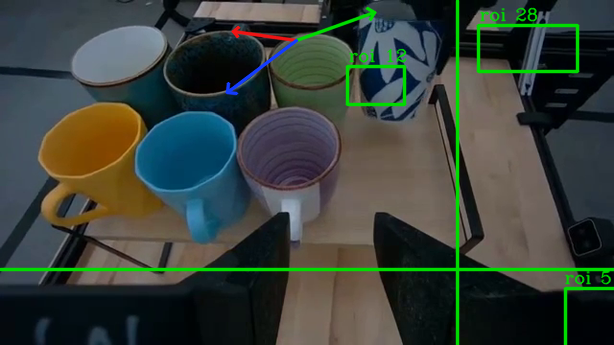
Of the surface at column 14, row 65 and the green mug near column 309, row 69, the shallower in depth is the green mug near column 309, row 69.
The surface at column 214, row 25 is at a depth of 29.5 inches.
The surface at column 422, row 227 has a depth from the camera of 12.6 inches.
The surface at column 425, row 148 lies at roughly 14.7 inches from the camera.
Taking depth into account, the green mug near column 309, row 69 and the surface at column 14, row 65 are 106.9 inches apart.
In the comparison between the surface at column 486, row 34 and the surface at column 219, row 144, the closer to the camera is the surface at column 219, row 144.
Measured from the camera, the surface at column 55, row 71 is 80.1 inches away.
